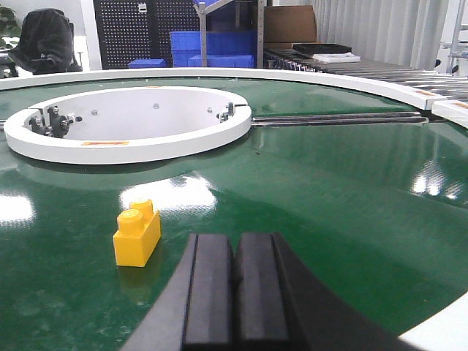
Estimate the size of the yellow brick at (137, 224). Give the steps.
Actual span ≈ 6.9 cm
Endpoints: (137, 202), (137, 266)
Span in the image = 266 - 202 = 64 px
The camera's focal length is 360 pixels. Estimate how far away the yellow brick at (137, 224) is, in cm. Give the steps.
Distance = focal length × actual span / span in the image = 360 × 6.9 / 64 = 38.8 cm
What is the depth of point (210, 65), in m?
2.592
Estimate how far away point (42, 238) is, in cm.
44.6
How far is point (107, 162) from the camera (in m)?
0.651
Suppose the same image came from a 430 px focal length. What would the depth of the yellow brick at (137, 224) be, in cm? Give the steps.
Distance = focal length × actual span / span in the image = 430 × 6.9 / 64 = 46.4 cm
